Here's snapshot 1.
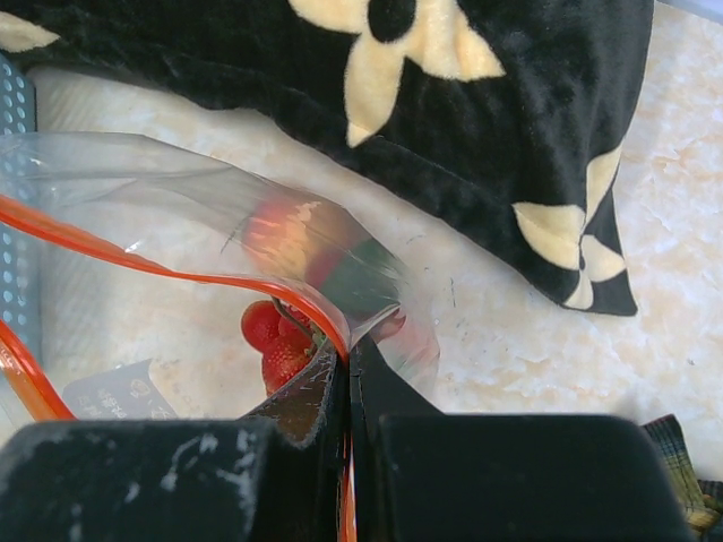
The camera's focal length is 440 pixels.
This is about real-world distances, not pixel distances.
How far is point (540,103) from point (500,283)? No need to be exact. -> 15 centimetres
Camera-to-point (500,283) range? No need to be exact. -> 37 centimetres
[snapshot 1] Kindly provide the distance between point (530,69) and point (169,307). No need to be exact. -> 31 centimetres
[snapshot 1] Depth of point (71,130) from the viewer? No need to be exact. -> 39 centimetres
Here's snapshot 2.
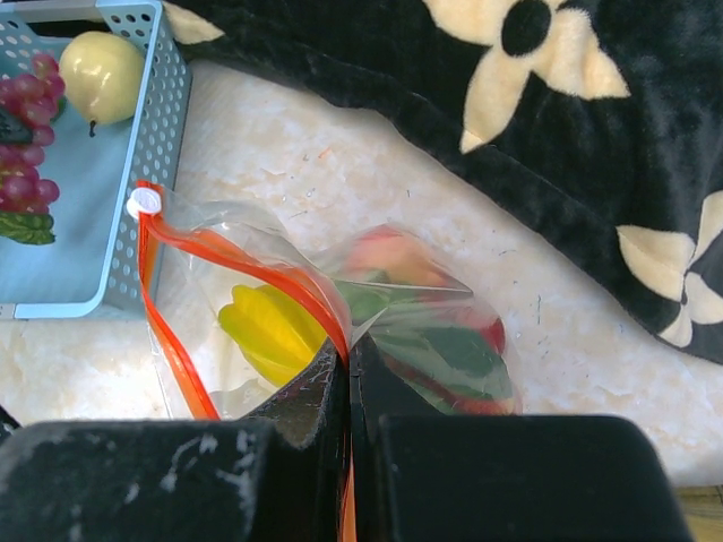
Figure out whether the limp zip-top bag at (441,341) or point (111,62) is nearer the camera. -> the limp zip-top bag at (441,341)
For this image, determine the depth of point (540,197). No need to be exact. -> 33 centimetres
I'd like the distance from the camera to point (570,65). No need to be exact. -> 28 centimetres
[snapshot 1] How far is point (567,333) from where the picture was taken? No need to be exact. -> 36 centimetres
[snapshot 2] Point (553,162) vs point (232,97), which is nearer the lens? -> point (553,162)
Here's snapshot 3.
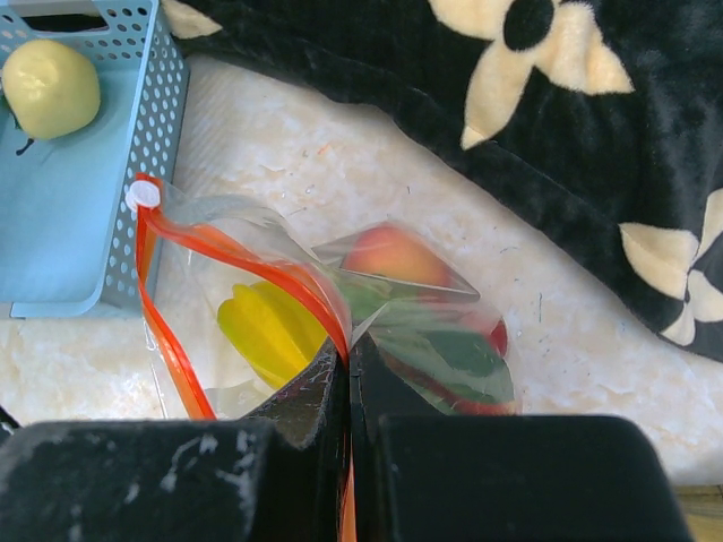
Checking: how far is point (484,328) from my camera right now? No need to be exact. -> 34 centimetres
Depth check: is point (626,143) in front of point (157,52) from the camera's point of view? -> yes
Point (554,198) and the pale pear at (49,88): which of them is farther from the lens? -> the pale pear at (49,88)
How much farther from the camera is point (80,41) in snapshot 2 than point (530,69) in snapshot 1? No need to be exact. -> 14 centimetres
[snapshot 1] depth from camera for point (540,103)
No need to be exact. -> 27 centimetres
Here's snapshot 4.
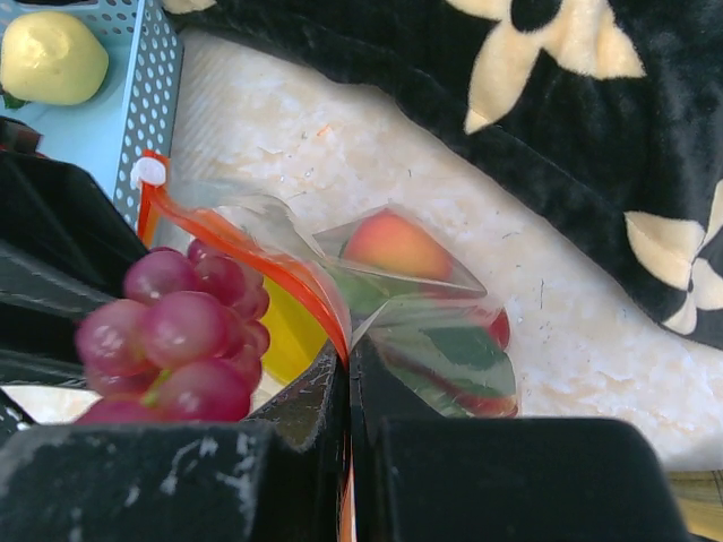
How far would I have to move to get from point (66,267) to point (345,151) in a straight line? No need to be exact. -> 32 centimetres
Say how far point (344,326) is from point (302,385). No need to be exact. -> 3 centimetres
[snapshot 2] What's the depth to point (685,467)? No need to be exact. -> 32 centimetres
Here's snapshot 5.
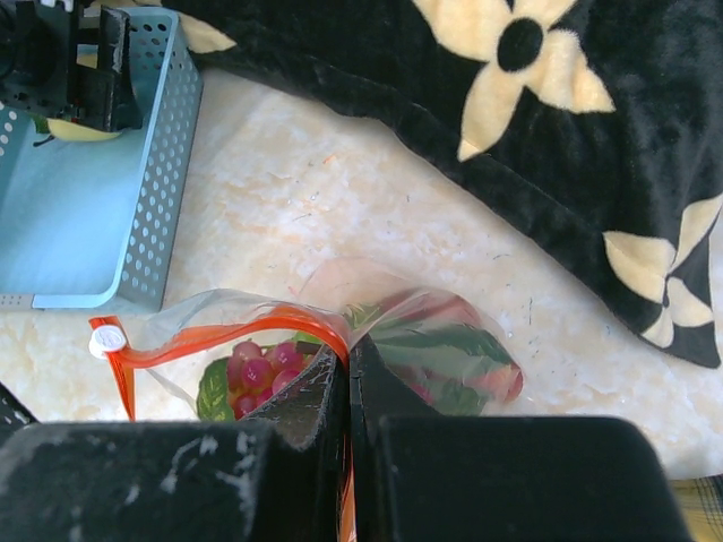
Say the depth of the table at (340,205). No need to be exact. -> 43 centimetres
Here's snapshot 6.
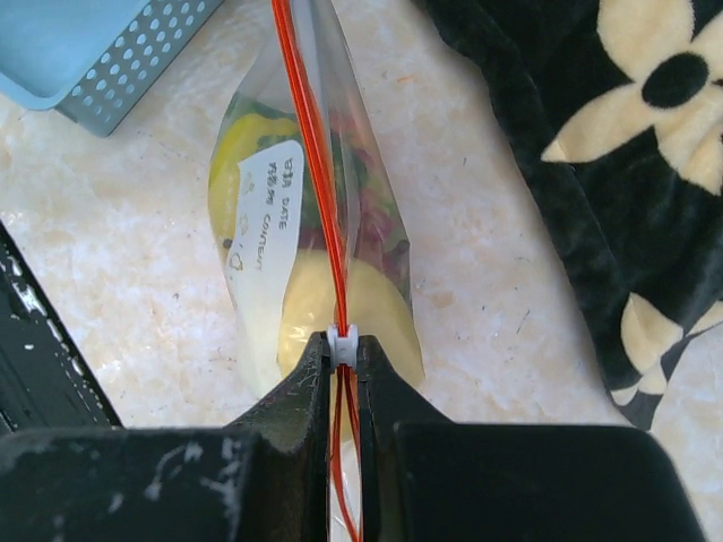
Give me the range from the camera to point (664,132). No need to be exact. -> 28 centimetres
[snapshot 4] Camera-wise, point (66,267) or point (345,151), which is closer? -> point (66,267)
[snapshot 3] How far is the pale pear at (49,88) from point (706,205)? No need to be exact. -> 53 centimetres
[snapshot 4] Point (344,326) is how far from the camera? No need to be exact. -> 12 centimetres
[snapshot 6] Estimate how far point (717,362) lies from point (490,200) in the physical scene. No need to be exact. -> 27 centimetres
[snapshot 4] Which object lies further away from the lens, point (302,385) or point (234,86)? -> point (234,86)
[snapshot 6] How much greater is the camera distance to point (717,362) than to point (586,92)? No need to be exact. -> 12 centimetres
